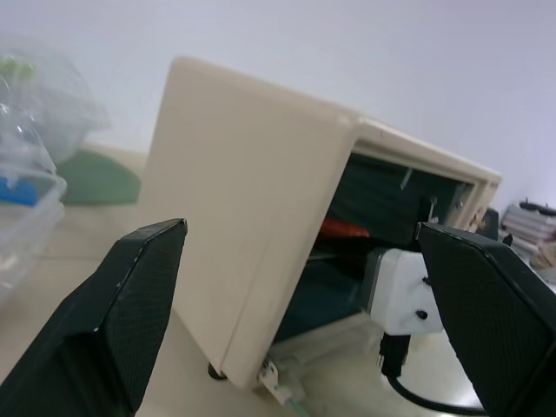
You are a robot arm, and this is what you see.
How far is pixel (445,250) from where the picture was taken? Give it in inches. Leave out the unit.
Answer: 3.4
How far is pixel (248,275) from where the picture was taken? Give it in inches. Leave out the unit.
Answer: 7.9
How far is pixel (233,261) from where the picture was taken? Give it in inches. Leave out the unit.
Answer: 8.3
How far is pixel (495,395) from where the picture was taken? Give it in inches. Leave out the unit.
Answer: 2.7
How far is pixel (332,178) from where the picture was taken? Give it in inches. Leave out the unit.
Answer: 6.5
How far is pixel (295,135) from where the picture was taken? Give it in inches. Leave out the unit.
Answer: 7.1
